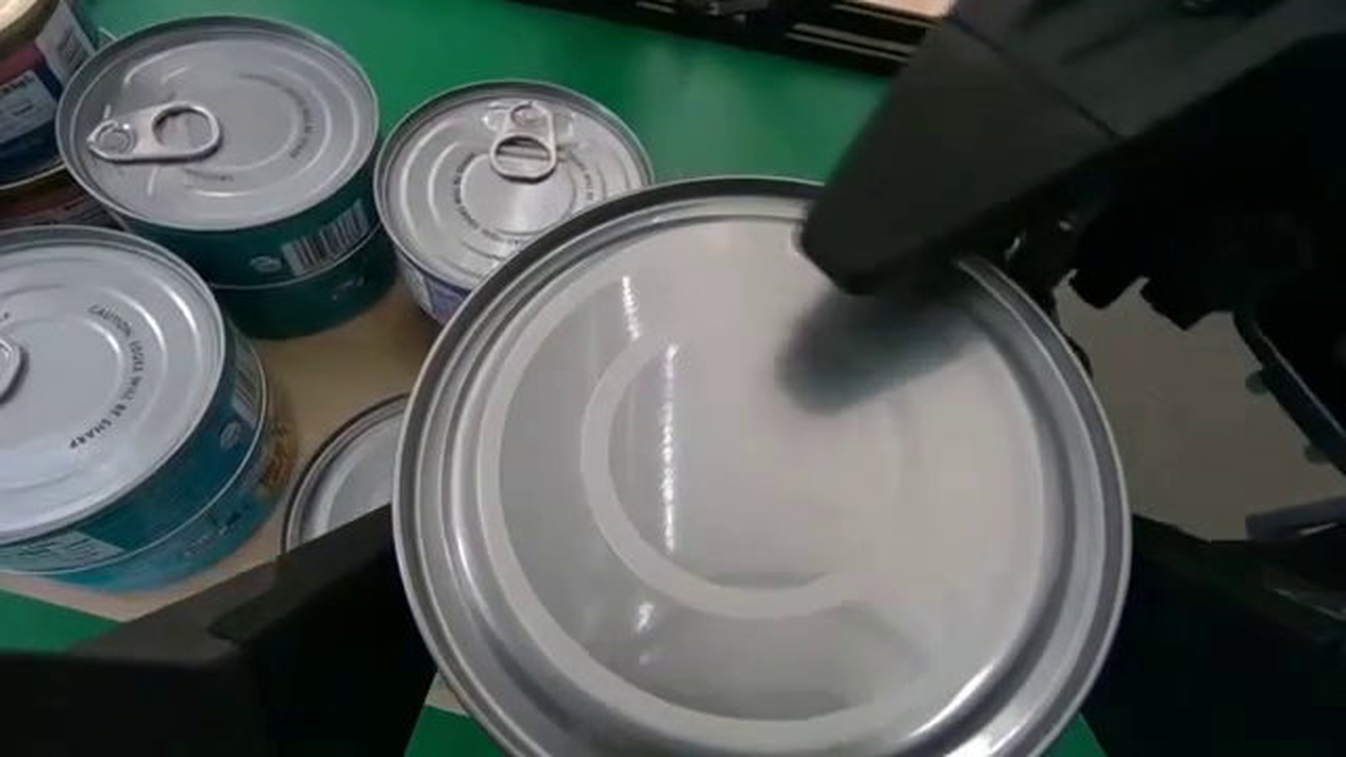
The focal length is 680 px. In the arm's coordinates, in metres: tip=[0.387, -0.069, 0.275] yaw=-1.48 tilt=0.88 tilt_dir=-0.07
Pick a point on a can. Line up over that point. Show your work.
Can: at (512, 150)
Where the gripper would land: (741, 504)
Error right in the picture ≈ -0.054 m
Error up in the picture ≈ 0.137 m
Picture right, in the arm's axes = (cos(yaw), sin(yaw)) = (cos(-1.48), sin(-1.48)) = (0.091, -0.996)
Picture up, in the arm's axes = (-sin(yaw), cos(yaw)) = (0.996, 0.091)
Move = error right × picture right + error up × picture up = -0.054 × (0.091, -0.996) + 0.137 × (0.996, 0.091) = (0.132, 0.066) m
Target = tip + move = (0.387, -0.069) + (0.132, 0.066) = (0.519, -0.003) m
Length of the move = √(0.132² + 0.066²) = 0.148 m
Lined up to begin with (within 0.02 m)? 0.148 ≥ 0.02, so no
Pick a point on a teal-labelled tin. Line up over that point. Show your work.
Teal-labelled tin: at (217, 116)
Where the gripper would land: (741, 504)
Error right in the picture ≈ -0.140 m
Error up in the picture ≈ 0.134 m
Picture right, in the arm's axes = (cos(yaw), sin(yaw)) = (cos(-1.48), sin(-1.48)) = (0.091, -0.996)
Picture up, in the arm's axes = (-sin(yaw), cos(yaw)) = (0.996, 0.091)
Move = error right × picture right + error up × picture up = -0.140 × (0.091, -0.996) + 0.134 × (0.996, 0.091) = (0.121, 0.152) m
Target = tip + move = (0.387, -0.069) + (0.121, 0.152) = (0.508, 0.083) m
Length of the move = √(0.121² + 0.152²) = 0.194 m
Lined up to begin with (within 0.02 m)? 0.194 ≥ 0.02, so no
